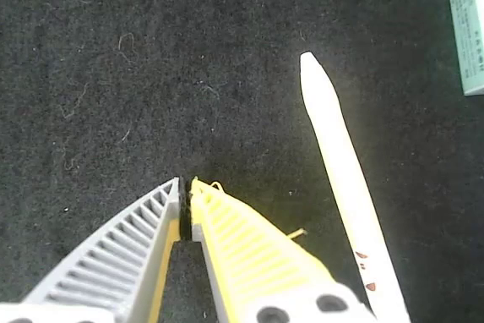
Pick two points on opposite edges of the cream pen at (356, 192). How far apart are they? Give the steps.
Actual size ≈ 1.3 cm
Edge pixels: (336, 199), (368, 189)
Size in the image = √((368 − 336)² + (199 − 189)²) = 34 px
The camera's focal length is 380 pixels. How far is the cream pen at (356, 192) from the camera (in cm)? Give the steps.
Distance from the camera = focal length × actual size ÷ size in the image = 380 × 1.3 ÷ 34 = 14.5 cm
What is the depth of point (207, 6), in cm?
18.0
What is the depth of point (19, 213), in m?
0.17
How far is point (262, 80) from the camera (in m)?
0.17
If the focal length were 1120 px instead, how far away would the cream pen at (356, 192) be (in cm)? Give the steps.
Distance from the camera = focal length × actual size ÷ size in the image = 1120 × 1.3 ÷ 34 = 42.8 cm
